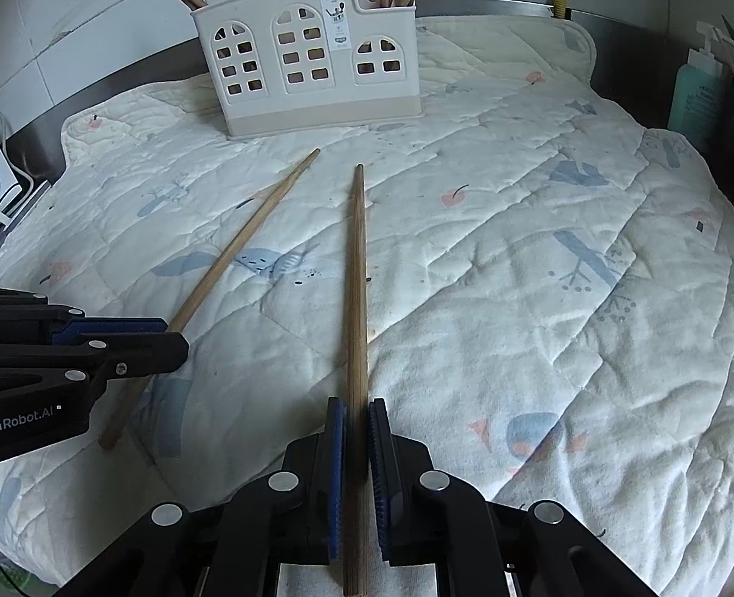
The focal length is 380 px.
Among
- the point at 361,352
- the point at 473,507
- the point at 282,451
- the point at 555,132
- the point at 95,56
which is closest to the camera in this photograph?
the point at 473,507

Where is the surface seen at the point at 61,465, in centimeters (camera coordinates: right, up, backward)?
(-13.8, -7.5, -11.4)

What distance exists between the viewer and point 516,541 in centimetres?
6.3

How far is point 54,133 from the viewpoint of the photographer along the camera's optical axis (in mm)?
430

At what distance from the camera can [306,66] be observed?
0.275 metres

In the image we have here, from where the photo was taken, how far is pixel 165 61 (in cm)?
37.8

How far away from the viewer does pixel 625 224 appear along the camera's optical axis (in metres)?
0.179

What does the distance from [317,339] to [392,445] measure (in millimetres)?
67

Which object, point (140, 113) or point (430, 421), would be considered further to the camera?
point (140, 113)

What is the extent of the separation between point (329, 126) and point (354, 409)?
0.893ft

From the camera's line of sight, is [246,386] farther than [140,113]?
No

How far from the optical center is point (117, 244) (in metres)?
0.229

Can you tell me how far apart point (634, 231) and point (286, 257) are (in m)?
0.199

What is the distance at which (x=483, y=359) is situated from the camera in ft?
0.439

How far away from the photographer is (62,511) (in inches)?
3.90

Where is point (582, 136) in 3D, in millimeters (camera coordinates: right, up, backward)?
(187, 141, -263)

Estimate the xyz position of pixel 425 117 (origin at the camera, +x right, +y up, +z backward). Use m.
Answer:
(0.054, 0.162, -0.306)

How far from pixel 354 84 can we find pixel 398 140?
0.073 m

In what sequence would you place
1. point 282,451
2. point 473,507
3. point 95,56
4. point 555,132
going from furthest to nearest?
1. point 95,56
2. point 555,132
3. point 282,451
4. point 473,507

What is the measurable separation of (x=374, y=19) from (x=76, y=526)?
1.230 ft

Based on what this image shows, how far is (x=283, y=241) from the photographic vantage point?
0.652 feet

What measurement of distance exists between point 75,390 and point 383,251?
0.475 feet

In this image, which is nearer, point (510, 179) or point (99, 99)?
point (510, 179)
